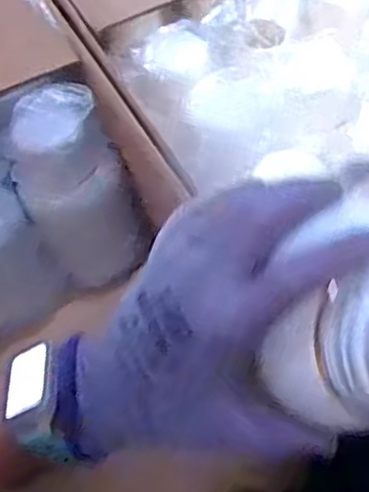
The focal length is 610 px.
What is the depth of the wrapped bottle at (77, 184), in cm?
77.7
